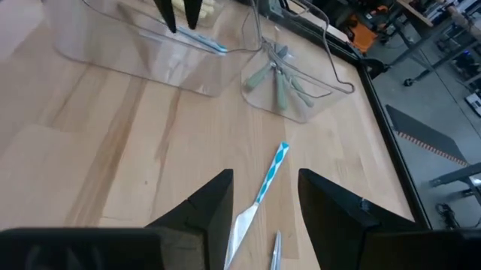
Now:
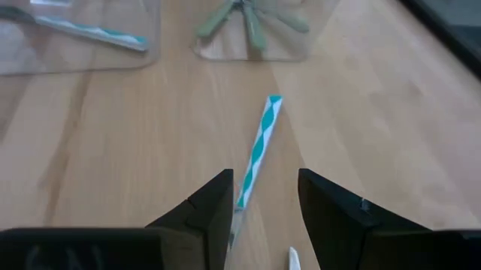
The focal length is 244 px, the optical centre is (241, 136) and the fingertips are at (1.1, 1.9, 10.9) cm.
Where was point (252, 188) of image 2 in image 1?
[265, 194]
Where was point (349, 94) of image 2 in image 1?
[324, 155]
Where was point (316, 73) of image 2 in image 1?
[309, 136]
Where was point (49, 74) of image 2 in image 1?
[157, 82]
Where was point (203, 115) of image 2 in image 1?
[243, 142]
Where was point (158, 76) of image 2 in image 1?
[219, 106]
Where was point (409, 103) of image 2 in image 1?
[354, 171]
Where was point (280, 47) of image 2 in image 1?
[292, 111]
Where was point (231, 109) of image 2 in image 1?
[259, 143]
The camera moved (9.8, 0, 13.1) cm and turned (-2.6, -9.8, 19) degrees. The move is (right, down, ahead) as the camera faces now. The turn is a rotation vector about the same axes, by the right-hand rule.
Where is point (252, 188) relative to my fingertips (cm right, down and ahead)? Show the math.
Same point in image 1: (265, 194)
Lens distortion: small
Corrected for the turn = (265, 194) rotated by (2.6, 9.8, -19) degrees = (324, 166)
Shift in x = 324 - 252 = 72 px
Pixels from centre = 324 - 241 = 83 px
Depth = (focal length * move right - pixels from centre * move ahead) / shift = (244 * 9.8 - 83 * 13.1) / 72 = (2391.2 - 1087.3) / 72 = 1303.9 / 72 = 18.1 cm
Right of the camera = (x - centre x) * depth / focal length = (252 - 241) * 18.1 / 244 = 0.8 cm
Down from the camera = (y - centre y) * depth / focal length = (188 - 136) * 18.1 / 244 = 3.9 cm
Offset = (right, down, depth) - fingertips = (0.8, 3.9, 18.1) - (1.1, 1.9, 10.9) = (-0.3, 2.0, 7.2) cm
Is that point where the fingertips would close? no
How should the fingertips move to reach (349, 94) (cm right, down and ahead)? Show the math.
Same point in image 1: (324, 155)
Lens distortion: small
Corrected for the turn = (324, 155) rotated by (2.6, 9.8, -19) degrees = (373, 108)
Shift in x = 373 - 349 = 24 px
Pixels from centre = 373 - 241 = 132 px
Depth = (focal length * move right - pixels from centre * move ahead) / shift = (244 * 9.8 - 132 * 13.1) / 24 = (2391.2 - 1729.2) / 24 = 662 / 24 = 27.6 cm
Right of the camera = (x - centre x) * depth / focal length = (349 - 241) * 27.6 / 244 = 12.2 cm
Down from the camera = (y - centre y) * depth / focal length = (94 - 136) * 27.6 / 244 = -4.8 cm
Offset = (right, down, depth) - fingertips = (12.2, -4.8, 27.6) - (1.1, 1.9, 10.9) = (11.1, -6.7, 16.7) cm
Is that point where the fingertips would close? no
